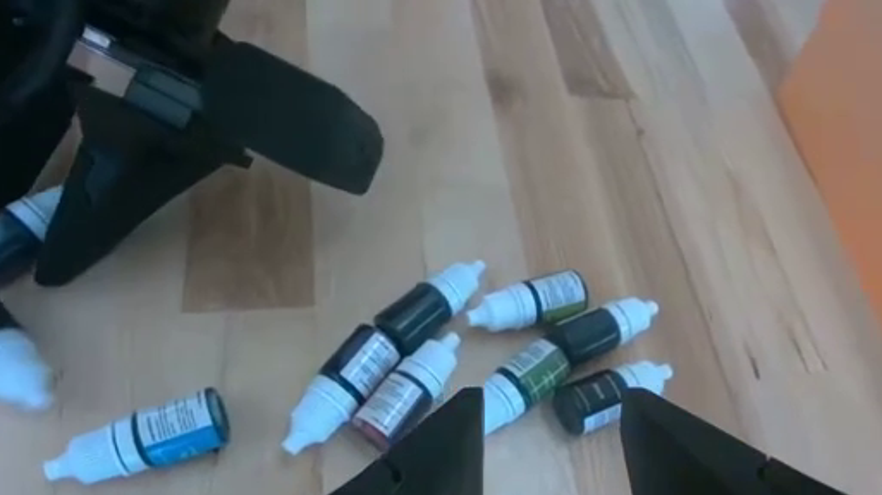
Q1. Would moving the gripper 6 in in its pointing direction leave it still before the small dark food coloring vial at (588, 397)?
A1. no

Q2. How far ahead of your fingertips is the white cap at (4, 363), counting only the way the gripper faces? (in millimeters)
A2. 56 mm more.

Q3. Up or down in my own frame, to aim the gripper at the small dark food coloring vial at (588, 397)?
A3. The gripper should go down.

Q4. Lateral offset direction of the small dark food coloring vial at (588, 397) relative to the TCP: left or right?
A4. That's right.

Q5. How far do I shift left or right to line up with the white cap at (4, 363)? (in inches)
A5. Close to 6.4 in to the left.

